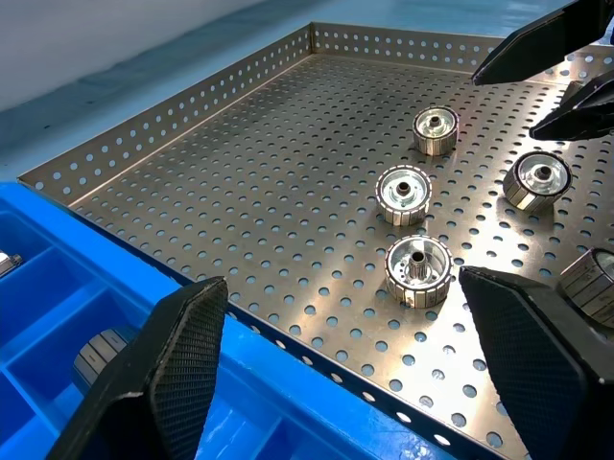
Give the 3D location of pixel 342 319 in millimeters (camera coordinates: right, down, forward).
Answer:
(21, 53, 233)

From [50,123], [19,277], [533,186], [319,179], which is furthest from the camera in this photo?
[50,123]

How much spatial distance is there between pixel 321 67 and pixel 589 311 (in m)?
0.440

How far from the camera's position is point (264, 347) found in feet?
0.479

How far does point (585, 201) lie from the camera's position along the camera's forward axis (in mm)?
286

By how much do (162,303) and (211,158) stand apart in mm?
329

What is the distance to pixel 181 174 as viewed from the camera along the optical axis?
380mm

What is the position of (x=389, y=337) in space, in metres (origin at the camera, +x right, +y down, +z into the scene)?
(0.046, 0.060, 0.218)

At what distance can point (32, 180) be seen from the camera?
0.337 m

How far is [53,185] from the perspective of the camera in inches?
13.73

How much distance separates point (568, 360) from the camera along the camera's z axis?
62 mm

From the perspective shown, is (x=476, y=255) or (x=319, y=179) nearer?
(x=476, y=255)

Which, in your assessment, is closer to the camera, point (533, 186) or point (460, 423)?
point (460, 423)

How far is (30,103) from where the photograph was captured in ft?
1.669

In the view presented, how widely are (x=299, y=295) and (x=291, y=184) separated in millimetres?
129

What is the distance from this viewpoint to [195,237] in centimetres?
31.2

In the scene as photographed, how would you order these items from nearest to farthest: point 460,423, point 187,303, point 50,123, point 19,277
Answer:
point 187,303 < point 460,423 < point 19,277 < point 50,123

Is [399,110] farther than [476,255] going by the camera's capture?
Yes

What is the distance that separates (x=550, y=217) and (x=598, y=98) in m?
0.132

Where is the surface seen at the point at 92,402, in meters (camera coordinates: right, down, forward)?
(-0.034, 0.027, 0.059)

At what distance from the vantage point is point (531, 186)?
0.279 meters

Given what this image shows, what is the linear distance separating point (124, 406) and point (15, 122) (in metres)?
0.562

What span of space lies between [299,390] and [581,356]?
93mm
